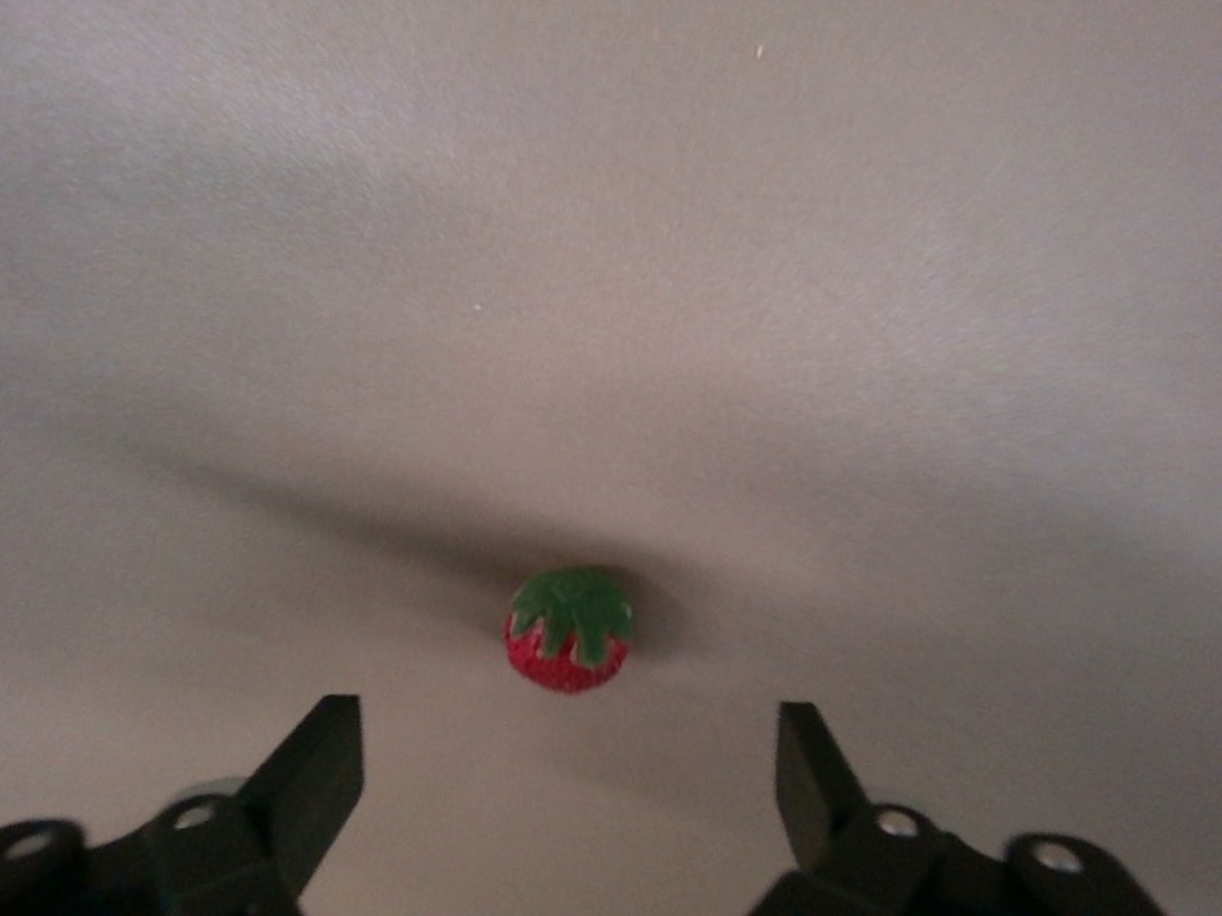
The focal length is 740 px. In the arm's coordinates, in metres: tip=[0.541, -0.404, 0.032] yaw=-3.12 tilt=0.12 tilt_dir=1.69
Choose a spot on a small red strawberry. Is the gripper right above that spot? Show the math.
Small red strawberry: pixel (569, 621)
Spot straight below the gripper: (574, 701)
Gap right in the image ≈ -0.001 m
Gap up in the image ≈ 0.021 m
Image right, in the arm's axes = (cos(yaw), sin(yaw)) = (cos(-3.12), sin(-3.12)) = (-1.000, -0.022)
Image up, in the arm's axes = (-sin(yaw), cos(yaw)) = (0.022, -1.000)
Move = gap right × image right + gap up × image up = -0.001 × (-1.000, -0.022) + 0.021 × (0.022, -1.000) = (0.001, -0.021) m
Target = tip + move = (0.541, -0.404) + (0.001, -0.021) = (0.542, -0.425) m
Length of the move = √(0.001² + (-0.021)²) = 0.021 m
Lined up (within 0.02 m)? 0.021 ≥ 0.02, so no
